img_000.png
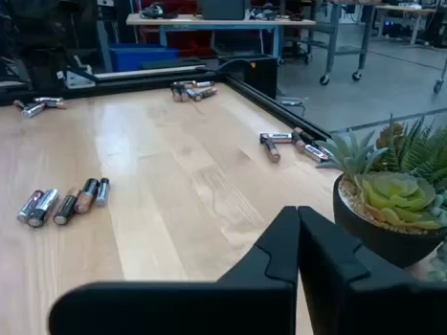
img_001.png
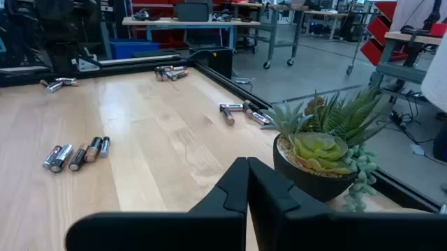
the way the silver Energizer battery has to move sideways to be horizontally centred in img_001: right.
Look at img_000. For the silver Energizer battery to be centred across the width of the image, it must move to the right.
